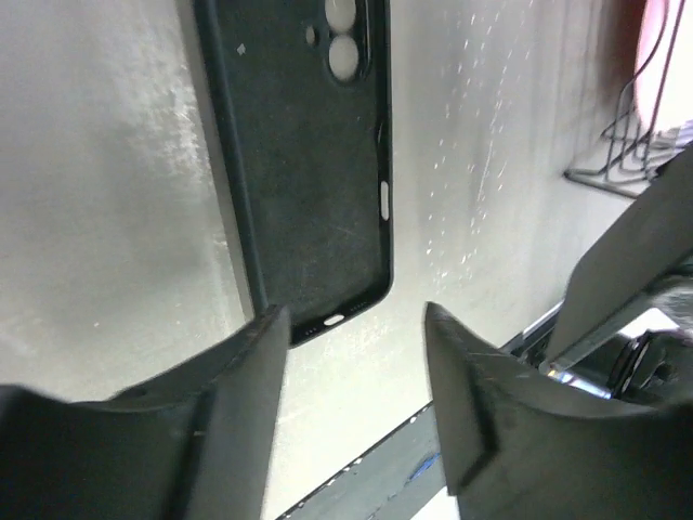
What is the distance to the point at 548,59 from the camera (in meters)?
0.272

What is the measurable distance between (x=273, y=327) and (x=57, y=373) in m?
0.080

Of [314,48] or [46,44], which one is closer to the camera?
[46,44]

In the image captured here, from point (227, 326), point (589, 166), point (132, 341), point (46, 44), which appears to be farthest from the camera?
point (589, 166)

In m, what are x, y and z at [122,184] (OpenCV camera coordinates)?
(-0.074, -0.025, 0.136)

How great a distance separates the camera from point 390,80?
18.8 cm

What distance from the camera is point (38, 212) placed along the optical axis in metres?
0.123

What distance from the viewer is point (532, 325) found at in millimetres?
411

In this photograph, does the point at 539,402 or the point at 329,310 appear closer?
the point at 539,402

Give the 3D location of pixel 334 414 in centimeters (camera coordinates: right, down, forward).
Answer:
(-1.1, 9.1, 25.1)

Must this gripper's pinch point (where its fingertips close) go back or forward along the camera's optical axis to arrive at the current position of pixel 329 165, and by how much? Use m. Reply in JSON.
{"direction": "forward", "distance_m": 0.034}

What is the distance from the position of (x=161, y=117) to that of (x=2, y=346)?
8.6 centimetres

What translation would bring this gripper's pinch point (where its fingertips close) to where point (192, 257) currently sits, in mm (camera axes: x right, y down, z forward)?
(-61, -20, 10)

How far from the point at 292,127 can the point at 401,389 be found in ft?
0.647

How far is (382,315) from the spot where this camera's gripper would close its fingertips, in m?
0.103

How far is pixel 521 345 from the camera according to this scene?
0.403 m

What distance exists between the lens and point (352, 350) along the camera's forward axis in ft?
0.794

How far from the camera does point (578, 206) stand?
0.386m

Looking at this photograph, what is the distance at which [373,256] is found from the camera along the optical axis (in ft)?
0.726

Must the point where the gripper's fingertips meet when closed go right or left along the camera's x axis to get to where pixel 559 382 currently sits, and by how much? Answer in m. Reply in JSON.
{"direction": "right", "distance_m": 0.039}

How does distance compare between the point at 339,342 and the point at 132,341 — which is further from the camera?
the point at 339,342

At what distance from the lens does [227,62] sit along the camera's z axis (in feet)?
0.457

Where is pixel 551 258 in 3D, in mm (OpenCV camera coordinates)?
(183, -2, 386)

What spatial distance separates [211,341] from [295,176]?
0.255ft

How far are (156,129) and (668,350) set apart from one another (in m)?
0.423

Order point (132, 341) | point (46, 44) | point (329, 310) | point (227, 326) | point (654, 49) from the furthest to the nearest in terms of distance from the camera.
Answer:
point (654, 49), point (329, 310), point (227, 326), point (132, 341), point (46, 44)

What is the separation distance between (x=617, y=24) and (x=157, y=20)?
13.32 inches
